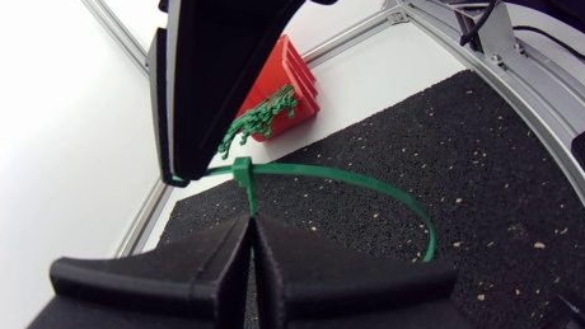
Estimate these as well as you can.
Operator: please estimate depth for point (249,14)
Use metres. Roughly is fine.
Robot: 0.10m
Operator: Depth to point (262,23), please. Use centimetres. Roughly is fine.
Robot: 10cm
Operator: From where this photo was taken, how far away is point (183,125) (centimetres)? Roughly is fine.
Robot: 9cm
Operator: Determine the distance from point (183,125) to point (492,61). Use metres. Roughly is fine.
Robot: 0.36m
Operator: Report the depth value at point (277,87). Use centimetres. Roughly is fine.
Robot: 67cm
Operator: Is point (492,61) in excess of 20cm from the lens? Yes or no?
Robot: yes
